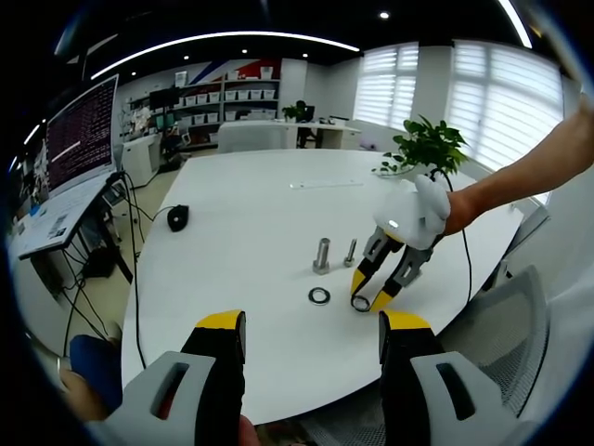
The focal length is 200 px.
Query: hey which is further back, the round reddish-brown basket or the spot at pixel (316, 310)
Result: Not in view.
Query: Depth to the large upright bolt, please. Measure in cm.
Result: Around 33.5 centimetres.
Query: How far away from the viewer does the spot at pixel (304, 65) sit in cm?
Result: Around 380.9 centimetres.
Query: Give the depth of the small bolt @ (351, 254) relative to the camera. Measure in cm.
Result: Around 37.0 centimetres.
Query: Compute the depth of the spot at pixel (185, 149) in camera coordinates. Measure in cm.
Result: Around 357.6 centimetres.
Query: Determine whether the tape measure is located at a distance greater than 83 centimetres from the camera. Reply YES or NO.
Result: Tape measure not found.
